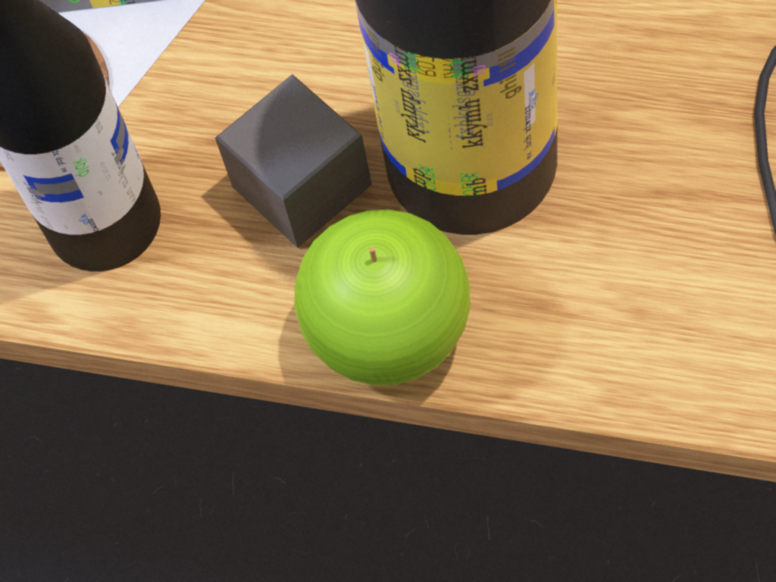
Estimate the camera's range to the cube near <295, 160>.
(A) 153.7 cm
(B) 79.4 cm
B

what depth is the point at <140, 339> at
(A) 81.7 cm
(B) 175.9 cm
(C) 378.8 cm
A

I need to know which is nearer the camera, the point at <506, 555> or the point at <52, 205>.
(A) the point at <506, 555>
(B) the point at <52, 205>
B

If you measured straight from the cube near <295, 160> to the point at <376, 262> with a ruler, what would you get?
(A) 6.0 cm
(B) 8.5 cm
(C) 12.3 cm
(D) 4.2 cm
B

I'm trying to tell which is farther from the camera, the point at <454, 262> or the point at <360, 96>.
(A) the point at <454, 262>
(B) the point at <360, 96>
B

